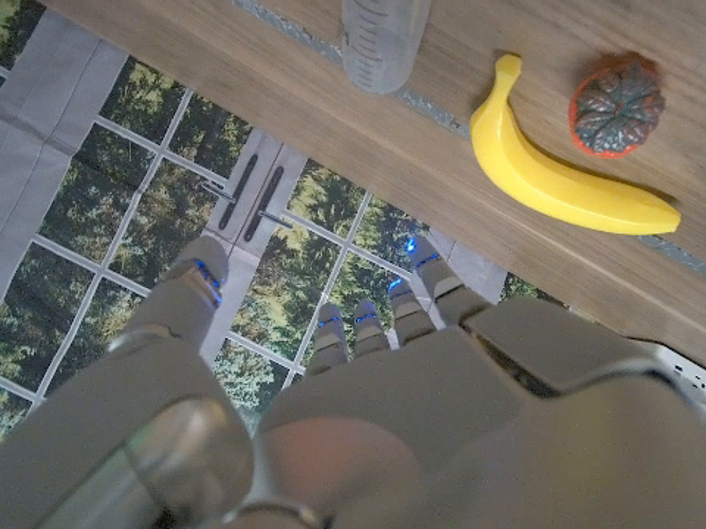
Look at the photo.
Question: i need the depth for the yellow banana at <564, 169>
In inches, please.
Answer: 10 in

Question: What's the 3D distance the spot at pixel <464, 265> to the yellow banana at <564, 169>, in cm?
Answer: 30 cm

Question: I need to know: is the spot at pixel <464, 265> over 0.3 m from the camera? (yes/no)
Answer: yes

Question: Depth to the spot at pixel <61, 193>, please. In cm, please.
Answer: 52 cm

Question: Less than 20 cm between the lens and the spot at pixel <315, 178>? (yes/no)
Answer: no

